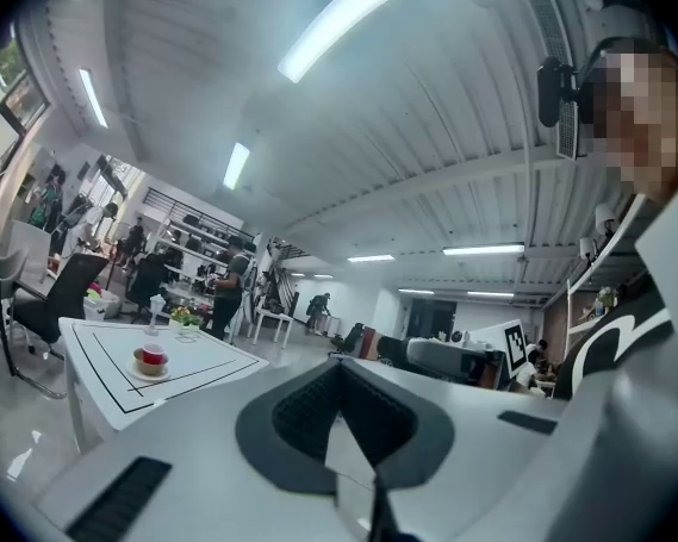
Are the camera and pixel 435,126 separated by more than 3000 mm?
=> no
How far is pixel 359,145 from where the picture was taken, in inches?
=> 70.1
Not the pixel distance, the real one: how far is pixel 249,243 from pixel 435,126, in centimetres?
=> 379.3
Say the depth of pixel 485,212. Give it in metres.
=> 2.066
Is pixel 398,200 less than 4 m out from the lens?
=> yes
